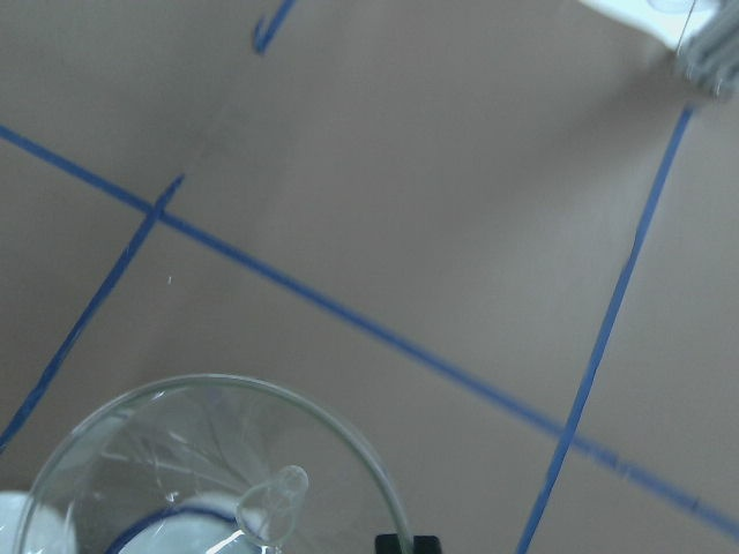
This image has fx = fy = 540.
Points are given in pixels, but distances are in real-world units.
Find the distance between point (366, 210) and point (534, 286).
Answer: ~163mm
How far is point (275, 132) from me, looking through this camera?
Answer: ~480mm
How far back from the lens is point (6, 127)?
Answer: ~452mm
Taking depth into account, what's the distance between point (398, 444) and point (678, 16)?
Answer: ~522mm
How far is point (678, 16) from where the picture was taken?
Answer: ~558mm
